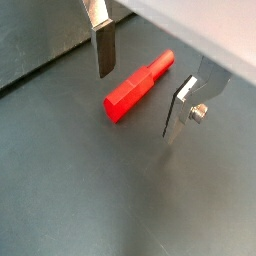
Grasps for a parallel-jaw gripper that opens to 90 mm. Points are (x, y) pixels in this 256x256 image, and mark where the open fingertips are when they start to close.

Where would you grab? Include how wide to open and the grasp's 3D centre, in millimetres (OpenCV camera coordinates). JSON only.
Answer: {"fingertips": [[127, 77], [156, 106]], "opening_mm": 47, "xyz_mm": [18, -32, 175]}

